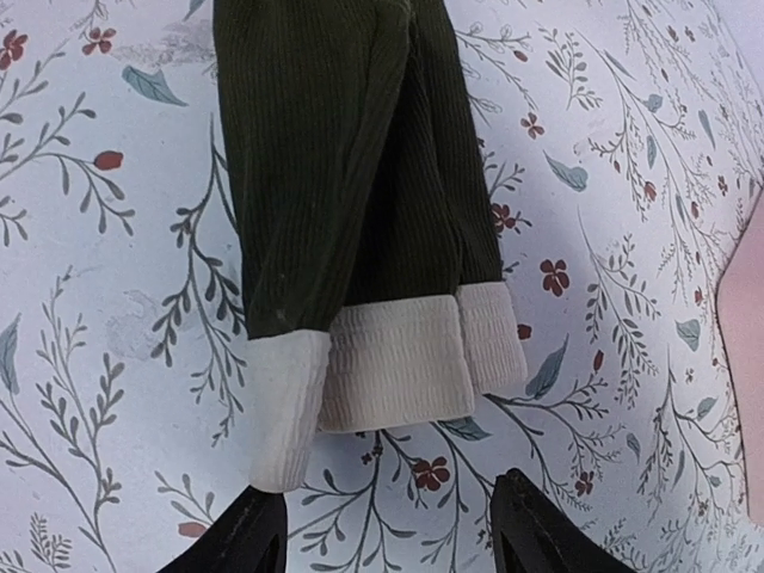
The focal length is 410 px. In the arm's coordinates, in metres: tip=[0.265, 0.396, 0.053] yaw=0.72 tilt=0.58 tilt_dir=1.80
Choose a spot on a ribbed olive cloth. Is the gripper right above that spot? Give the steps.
Ribbed olive cloth: pixel (312, 68)
Going straight down, the gripper lands at: (351, 441)
Error right in the image: about -0.017 m
Error up in the image: about 0.121 m
Image right, in the arm's axes = (cos(yaw), sin(yaw)) = (cos(0.72), sin(0.72)) = (0.752, 0.659)
Image up, in the arm's axes = (-sin(yaw), cos(yaw)) = (-0.659, 0.752)
Move = error right * image right + error up * image up = -0.017 * (0.752, 0.659) + 0.121 * (-0.659, 0.752) = (-0.093, 0.080) m
New position = tip + move = (0.265, 0.396) + (-0.093, 0.080) = (0.172, 0.476) m
Length of the move = sqrt((-0.093)^2 + 0.080^2) = 0.123 m
Lined up (within 0.02 m)? 0.123 >= 0.02, so no
